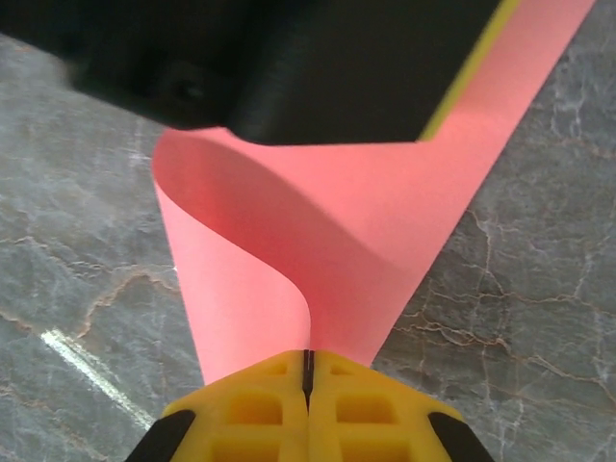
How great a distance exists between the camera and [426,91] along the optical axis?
6.6 cm

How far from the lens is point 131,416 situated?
0.14 metres

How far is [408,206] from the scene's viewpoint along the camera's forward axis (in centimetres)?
10.9

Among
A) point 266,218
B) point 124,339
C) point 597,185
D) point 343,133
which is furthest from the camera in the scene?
point 124,339

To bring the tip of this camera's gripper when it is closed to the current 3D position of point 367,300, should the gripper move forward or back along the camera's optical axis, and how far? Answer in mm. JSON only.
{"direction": "forward", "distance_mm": 22}

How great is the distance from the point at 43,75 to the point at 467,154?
15.8 centimetres

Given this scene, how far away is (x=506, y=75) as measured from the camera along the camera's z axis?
0.10 metres

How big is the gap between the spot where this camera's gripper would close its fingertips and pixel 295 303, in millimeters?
30

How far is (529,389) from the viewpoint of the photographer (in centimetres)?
10.4

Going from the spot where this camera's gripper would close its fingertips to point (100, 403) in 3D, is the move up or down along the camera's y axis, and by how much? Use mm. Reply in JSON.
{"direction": "down", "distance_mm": 35}

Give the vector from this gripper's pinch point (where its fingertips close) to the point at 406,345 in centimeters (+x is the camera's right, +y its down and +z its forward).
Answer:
(2.8, 0.0, 2.0)

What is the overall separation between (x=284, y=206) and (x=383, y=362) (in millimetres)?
57

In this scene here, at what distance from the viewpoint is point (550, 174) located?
0.326 feet

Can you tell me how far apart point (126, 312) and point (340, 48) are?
0.423ft

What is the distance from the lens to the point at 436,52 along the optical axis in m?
0.06

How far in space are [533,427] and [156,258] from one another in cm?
13.1

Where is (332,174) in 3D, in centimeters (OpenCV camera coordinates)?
(0.6, -1.6, 11.5)

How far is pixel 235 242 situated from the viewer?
0.410ft

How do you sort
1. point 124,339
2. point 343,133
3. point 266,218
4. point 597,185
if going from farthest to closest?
point 124,339 → point 266,218 → point 597,185 → point 343,133

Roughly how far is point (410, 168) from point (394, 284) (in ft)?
0.11

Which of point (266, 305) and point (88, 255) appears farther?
point (88, 255)

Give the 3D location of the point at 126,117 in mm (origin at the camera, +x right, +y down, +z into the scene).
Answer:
(-67, -40, 135)

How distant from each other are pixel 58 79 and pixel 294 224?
4.33 inches

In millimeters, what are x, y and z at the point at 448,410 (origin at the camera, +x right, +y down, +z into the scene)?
(24, 32, 65)

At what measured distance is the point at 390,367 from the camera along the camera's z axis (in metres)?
0.12

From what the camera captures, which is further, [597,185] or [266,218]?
[266,218]
